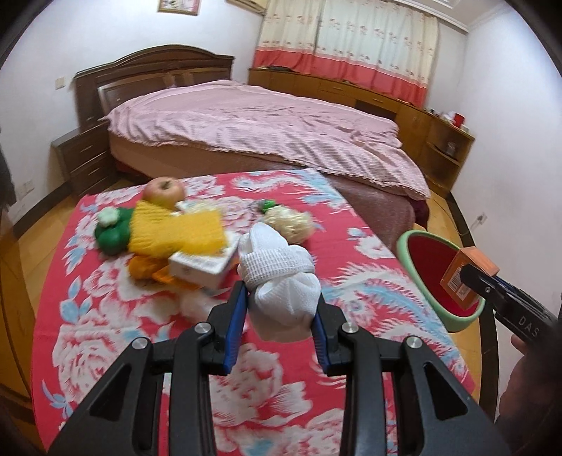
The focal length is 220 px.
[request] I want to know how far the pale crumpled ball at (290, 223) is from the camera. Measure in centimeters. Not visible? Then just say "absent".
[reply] Depth: 28.3 centimetres.
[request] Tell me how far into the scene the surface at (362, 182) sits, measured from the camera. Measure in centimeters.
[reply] Roughly 69.7 centimetres from the viewpoint.
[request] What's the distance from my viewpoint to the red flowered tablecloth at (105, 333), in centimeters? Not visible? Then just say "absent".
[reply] 16.5 centimetres, roughly.
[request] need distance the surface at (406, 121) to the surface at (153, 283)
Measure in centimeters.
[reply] The distance is about 301.3 centimetres.
